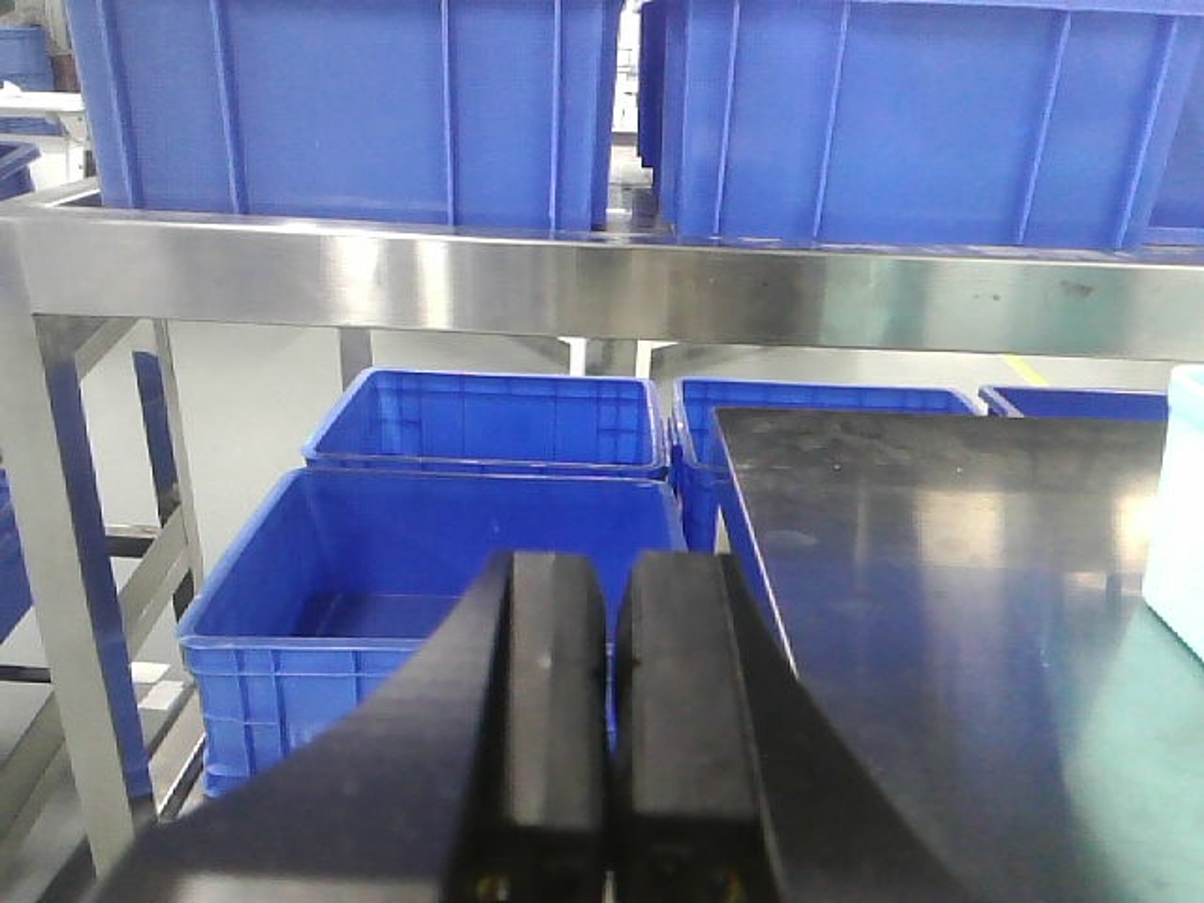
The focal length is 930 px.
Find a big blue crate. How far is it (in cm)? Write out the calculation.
Position in the image: (416, 111)
Opposite edges: (89, 114), (610, 114)
Apparent size = 610 - 89 = 521 px
True size ≈ 32.0 cm
Depth = focal length * true size / apparent size = 930 * 32.0 / 521 = 57.1 cm
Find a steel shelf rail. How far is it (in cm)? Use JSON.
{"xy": [85, 264], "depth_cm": 54.9}
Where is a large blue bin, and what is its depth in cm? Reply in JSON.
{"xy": [687, 475], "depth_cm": 112.7}
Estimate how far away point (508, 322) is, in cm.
57.0
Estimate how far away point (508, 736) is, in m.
0.09
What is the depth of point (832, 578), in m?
0.41
